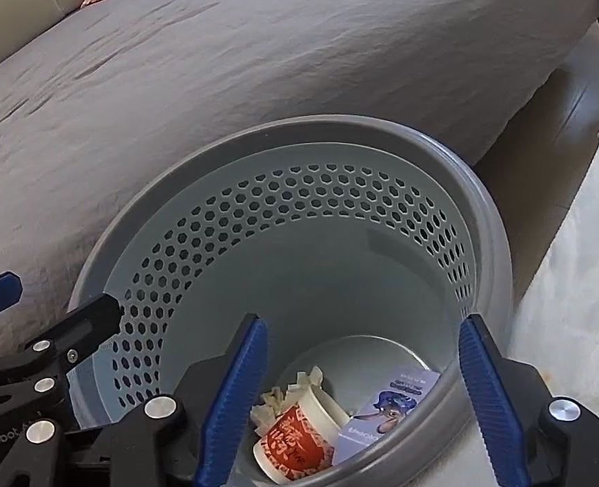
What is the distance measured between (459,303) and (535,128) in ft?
2.837

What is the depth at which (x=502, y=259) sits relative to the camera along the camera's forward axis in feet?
0.576

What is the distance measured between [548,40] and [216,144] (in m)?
0.656

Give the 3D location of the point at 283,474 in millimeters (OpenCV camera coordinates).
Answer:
(-19, 195, 323)

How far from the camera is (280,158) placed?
1.052 feet

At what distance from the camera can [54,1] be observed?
1575mm

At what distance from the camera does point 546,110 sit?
3.076ft

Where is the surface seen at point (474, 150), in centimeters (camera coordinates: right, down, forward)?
(25.4, -13.7, 57.4)

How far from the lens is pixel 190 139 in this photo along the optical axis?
0.347 m

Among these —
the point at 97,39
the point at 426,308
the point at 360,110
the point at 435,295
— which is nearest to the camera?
the point at 435,295

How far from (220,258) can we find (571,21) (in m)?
0.808

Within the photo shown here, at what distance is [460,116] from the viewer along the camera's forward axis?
0.518m

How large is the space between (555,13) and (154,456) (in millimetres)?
847

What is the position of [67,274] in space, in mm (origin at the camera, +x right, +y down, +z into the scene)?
(-188, 26, 305)

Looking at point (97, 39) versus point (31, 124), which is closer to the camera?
point (31, 124)

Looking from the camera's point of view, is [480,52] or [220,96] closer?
[220,96]

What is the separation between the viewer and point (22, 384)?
0.108 meters

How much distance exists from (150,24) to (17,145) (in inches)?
13.44

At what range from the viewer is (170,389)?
304 millimetres

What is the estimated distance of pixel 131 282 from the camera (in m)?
0.297

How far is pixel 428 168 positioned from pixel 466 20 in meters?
0.343

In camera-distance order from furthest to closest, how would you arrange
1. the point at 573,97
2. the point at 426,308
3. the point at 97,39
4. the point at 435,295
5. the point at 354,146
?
1. the point at 573,97
2. the point at 97,39
3. the point at 426,308
4. the point at 435,295
5. the point at 354,146

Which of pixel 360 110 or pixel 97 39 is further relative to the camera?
pixel 97 39
